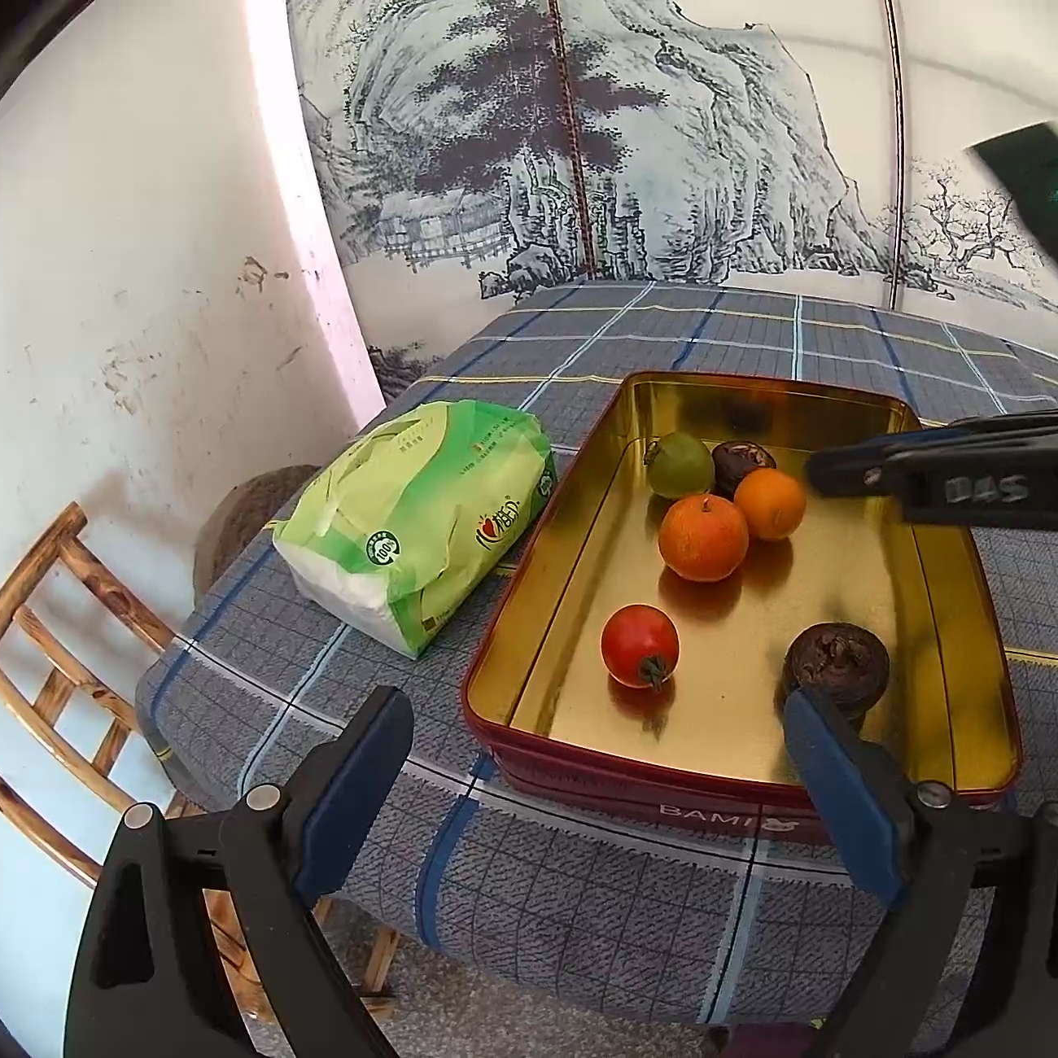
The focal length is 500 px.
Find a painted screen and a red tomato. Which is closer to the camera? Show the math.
Painted screen: pixel (684, 139), depth ≈ 53.8 cm
Red tomato: pixel (640, 645), depth ≈ 17.5 cm
Compare the depths: 17.5 < 53.8
Answer: red tomato
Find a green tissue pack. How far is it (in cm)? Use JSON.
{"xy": [416, 530], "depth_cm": 21.2}
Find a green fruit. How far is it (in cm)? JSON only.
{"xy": [678, 465], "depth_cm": 25.5}
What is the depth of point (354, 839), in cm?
7.1
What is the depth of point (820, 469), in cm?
17.5
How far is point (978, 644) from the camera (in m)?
0.146
